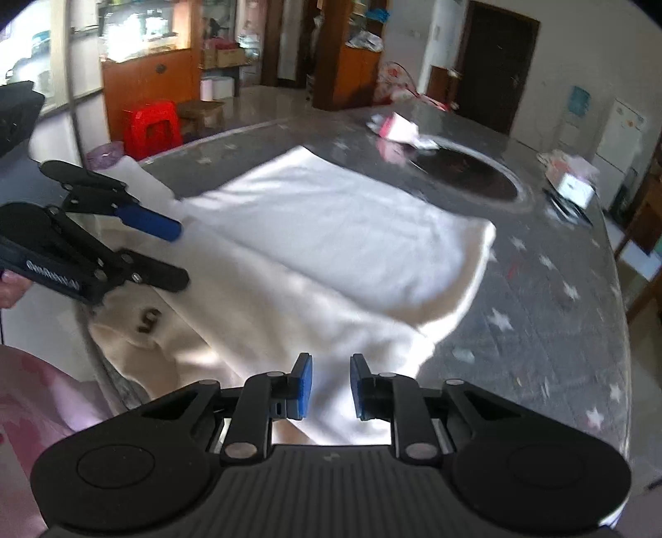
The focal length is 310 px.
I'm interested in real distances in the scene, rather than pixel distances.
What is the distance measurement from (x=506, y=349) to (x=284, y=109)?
11.703 ft

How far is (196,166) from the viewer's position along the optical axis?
376 mm

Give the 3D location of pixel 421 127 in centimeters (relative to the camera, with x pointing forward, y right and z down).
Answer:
(66.2, 22.3, -39.1)

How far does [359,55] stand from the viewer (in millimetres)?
2810

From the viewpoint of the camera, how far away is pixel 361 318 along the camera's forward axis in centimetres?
20.7

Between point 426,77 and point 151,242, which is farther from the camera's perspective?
point 426,77

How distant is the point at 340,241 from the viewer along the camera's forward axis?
0.909 feet

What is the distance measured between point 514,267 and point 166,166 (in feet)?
1.54

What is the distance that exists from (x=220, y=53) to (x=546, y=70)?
4223 millimetres

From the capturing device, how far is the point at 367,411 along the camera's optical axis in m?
0.10

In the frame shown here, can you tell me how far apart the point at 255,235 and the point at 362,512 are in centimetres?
25.5

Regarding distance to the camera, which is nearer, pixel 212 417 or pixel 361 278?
pixel 212 417

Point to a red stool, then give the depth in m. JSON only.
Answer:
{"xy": [153, 124], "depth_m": 1.395}

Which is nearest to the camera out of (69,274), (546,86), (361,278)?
(69,274)

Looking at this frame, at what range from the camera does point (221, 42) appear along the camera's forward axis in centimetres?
290.7

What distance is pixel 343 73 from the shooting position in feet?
9.31

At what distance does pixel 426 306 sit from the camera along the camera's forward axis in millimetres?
230

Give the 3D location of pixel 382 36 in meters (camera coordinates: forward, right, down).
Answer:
(2.851, 0.644, -3.110)

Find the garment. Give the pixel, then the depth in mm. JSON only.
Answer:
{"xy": [331, 248], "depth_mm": 269}
